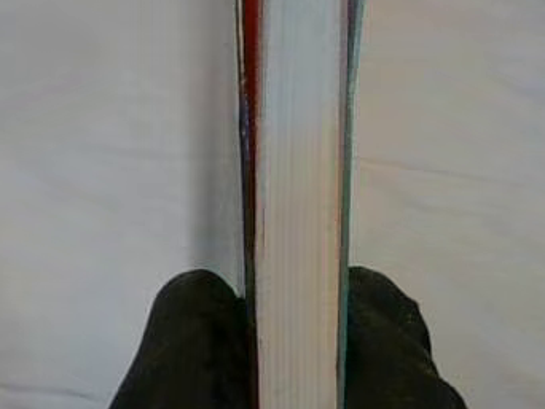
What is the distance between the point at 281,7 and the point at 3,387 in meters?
0.241

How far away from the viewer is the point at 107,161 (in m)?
0.352

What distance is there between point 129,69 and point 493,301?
265 millimetres

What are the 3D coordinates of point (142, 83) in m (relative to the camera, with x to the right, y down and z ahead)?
(-0.084, -0.077, 0.414)

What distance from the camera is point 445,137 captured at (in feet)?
1.295

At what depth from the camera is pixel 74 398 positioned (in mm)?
262

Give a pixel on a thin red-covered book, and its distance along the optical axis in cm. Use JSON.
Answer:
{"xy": [298, 105], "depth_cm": 7.1}

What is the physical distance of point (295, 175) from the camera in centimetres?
7.0

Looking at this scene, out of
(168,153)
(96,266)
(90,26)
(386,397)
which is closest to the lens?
(386,397)

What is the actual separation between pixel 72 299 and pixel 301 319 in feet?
0.783

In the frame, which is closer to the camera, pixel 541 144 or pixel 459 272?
pixel 459 272

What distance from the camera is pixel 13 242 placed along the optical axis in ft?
0.990

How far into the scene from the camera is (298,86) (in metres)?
0.071

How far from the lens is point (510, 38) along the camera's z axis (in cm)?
49.2

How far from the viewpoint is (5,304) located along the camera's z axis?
0.279 m

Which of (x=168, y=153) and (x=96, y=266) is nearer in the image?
(x=96, y=266)

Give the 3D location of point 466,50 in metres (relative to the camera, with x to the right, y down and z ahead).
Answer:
(0.135, -0.108, 0.474)
